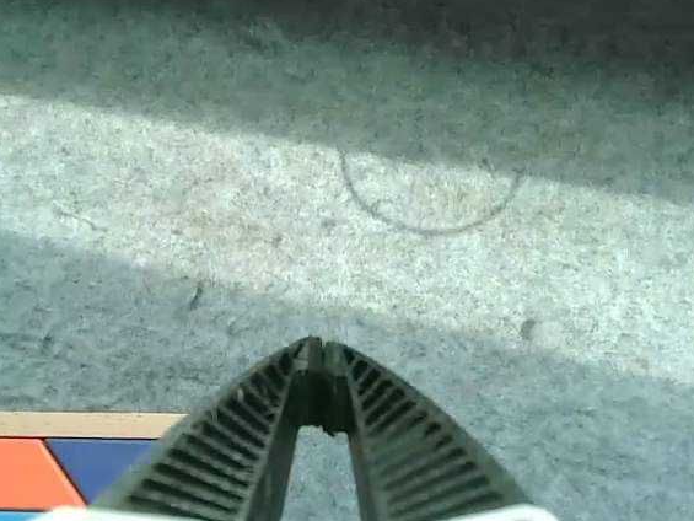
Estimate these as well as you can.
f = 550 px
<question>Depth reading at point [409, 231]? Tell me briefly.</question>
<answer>27.0 cm.</answer>
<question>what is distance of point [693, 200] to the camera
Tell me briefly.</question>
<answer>Approximately 27.6 cm.</answer>
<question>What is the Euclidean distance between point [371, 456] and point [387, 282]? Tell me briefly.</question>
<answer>Straight line: 16.9 cm.</answer>
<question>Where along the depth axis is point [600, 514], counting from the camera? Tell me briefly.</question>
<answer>Maybe 21.6 cm.</answer>
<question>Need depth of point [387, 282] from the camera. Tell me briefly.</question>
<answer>Maybe 25.8 cm.</answer>
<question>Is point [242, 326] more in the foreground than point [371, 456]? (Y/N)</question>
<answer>N</answer>
